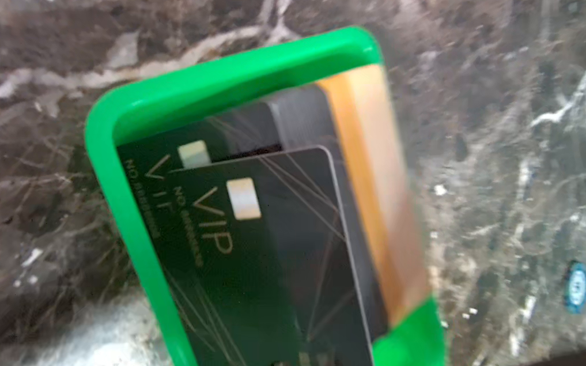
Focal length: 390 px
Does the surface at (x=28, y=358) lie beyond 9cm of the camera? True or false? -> true
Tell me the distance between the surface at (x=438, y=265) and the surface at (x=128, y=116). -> 18.8cm
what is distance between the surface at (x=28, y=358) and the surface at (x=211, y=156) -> 7.5cm
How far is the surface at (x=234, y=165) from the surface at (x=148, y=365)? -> 7.4cm
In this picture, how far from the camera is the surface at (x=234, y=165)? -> 11.0cm
